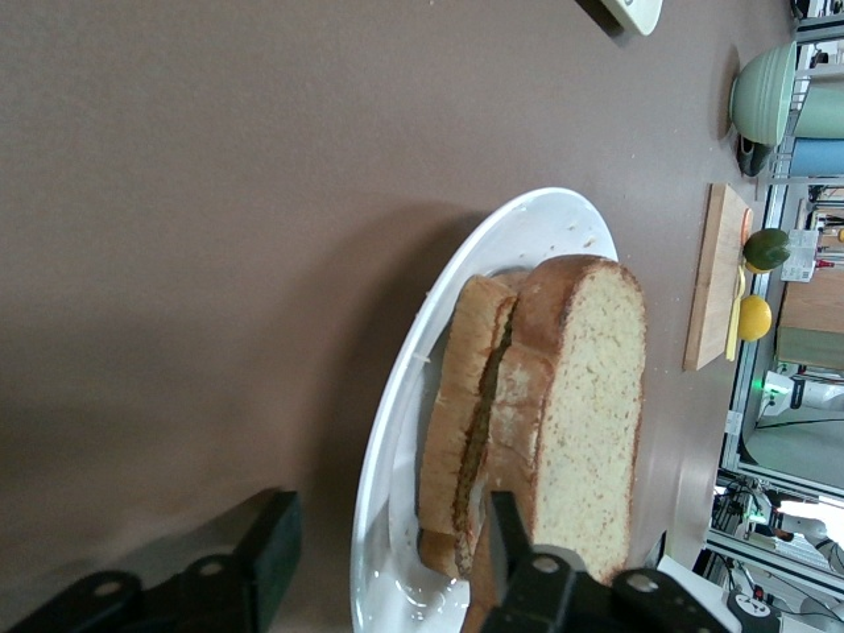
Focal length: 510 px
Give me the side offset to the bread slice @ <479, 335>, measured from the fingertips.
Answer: Right: 1.1 inches
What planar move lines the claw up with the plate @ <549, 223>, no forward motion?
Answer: Right: 2.4 inches / up: 3.9 inches
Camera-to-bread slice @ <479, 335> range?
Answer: 6.4 inches
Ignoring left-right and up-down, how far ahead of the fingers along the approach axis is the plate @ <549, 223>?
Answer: 2.0 inches
